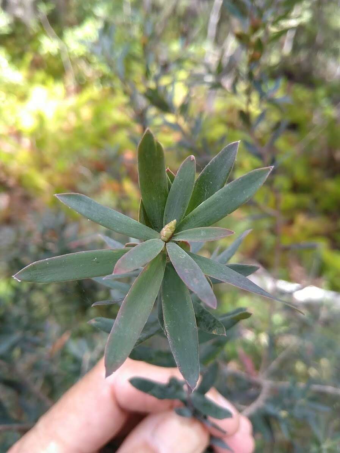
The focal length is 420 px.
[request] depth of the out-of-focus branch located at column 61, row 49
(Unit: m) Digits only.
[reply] 2.69
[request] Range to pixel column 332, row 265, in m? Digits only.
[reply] 1.48
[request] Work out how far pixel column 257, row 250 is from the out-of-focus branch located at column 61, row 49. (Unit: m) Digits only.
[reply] 1.91
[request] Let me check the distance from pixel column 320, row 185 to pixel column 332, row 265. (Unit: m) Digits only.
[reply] 0.53
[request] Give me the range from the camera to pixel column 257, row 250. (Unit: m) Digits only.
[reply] 1.64
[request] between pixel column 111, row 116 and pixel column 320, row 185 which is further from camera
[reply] pixel column 111, row 116
